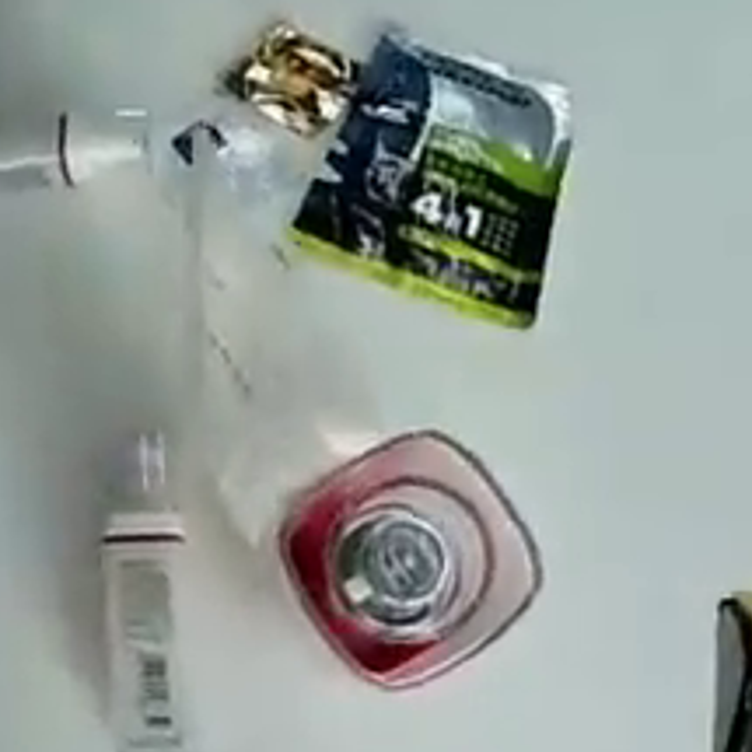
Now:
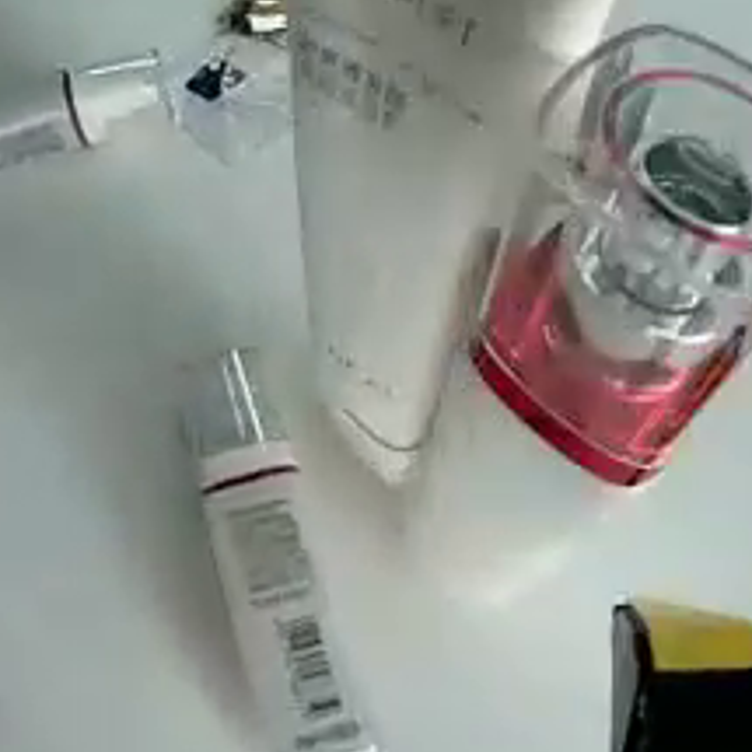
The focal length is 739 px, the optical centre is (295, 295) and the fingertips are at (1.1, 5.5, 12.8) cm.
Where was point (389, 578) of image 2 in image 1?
[240, 630]
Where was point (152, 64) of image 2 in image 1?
[144, 121]
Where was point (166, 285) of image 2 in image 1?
[115, 335]
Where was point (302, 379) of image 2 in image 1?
[203, 453]
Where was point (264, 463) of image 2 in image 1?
[155, 529]
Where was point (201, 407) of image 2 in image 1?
[118, 466]
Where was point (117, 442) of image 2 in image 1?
[49, 469]
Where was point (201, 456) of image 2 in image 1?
[110, 506]
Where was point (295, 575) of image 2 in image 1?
[158, 622]
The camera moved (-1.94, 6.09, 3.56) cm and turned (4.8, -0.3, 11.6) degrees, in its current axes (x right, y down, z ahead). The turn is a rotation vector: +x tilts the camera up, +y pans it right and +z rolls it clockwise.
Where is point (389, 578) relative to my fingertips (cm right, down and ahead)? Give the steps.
In image 1: (240, 630)
Lens distortion: too large to triangulate
Depth ≈ 20.4 cm
Right of the camera ≈ 2.8 cm
Down from the camera ≈ 8.3 cm
Offset = (right, down, depth) − fingertips = (2.8, 8.3, 20.4) − (1.1, 5.5, 12.8) = (1.7, 2.8, 7.6) cm
If I closed now, would that point be between the fingertips? no
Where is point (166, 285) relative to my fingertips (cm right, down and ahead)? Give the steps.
In image 1: (115, 335)
Lens distortion: small
With the camera's turn undone = (115, 335) rotated by (-4.8, 0.3, -11.6) degrees = (135, 432)
Disparity in y = 432 − 285 = 147 px
Pixels from centre = 432 − 295 = 137 px
Depth = (focal length × move down − pixels from centre × move ahead) ÷ disparity = (739 × 6.09 − 137 × 3.56) ÷ 147 = (4500.51 − 487.72) ÷ 147 = 4012.79 ÷ 147 = 27.3 cm
Right of the camera = (x − centre x) × depth ÷ focal length = (166 − 295) × 27.3 ÷ 739 = -4.8 cm
Down from the camera = (y − centre y) × depth ÷ focal length = (285 − 295) × 27.3 ÷ 739 = -0.4 cm
Offset = (right, down, depth) − fingertips = (-4.8, -0.4, 27.3) − (1.1, 5.5, 12.8) = (-5.9, -5.9, 14.5) cm
If I closed now, would that point be between the fingertips? no
